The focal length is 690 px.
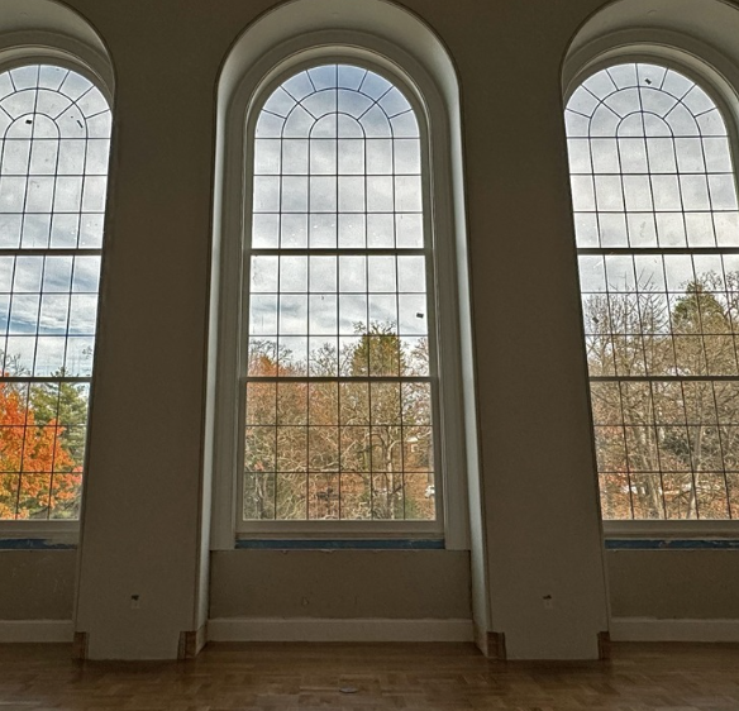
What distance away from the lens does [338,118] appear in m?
6.71

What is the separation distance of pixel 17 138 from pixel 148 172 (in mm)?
1828

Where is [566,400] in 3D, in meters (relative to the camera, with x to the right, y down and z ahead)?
(1.52, 0.34, 5.48)

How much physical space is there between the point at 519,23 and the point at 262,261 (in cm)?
316

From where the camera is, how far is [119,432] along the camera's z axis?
5.28 m

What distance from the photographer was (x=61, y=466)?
5.88 m

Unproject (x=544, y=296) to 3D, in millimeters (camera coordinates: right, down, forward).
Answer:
(1408, -484, 5636)

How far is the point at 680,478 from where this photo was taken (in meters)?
6.09

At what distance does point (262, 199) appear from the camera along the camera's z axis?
6498 mm

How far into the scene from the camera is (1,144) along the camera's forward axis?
6.46 metres

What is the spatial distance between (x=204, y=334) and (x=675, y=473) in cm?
413

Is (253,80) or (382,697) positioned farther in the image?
(253,80)

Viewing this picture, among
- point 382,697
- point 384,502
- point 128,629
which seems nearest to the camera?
point 382,697

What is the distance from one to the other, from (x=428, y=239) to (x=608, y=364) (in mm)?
1959

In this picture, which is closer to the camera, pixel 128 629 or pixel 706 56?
pixel 128 629

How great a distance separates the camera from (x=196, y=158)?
18.9 ft

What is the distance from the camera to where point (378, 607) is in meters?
5.69

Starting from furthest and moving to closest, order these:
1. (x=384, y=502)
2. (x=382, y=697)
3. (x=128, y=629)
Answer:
1. (x=384, y=502)
2. (x=128, y=629)
3. (x=382, y=697)

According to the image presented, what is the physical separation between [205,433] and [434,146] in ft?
11.2

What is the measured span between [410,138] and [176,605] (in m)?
4.61

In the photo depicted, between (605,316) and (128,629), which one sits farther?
(605,316)

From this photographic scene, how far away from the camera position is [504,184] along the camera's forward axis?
5836mm

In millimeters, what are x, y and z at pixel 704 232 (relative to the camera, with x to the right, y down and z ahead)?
(3133, -1169, 6579)
